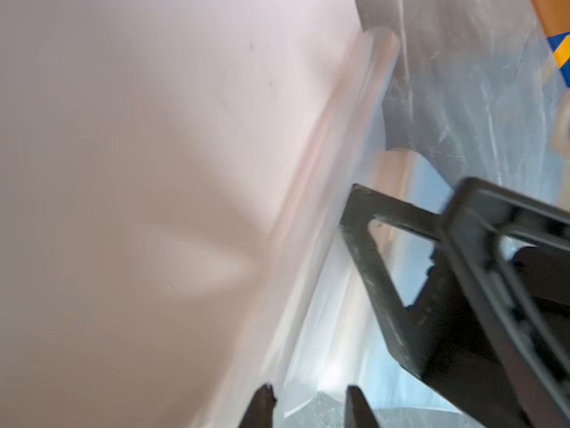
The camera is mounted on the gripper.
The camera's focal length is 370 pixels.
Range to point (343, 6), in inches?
about 8.6in
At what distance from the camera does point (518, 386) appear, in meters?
about 0.090m
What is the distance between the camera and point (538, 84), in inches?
about 15.0in
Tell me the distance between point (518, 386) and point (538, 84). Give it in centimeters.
about 40.4cm
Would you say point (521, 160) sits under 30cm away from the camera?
no
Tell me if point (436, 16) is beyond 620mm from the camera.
no
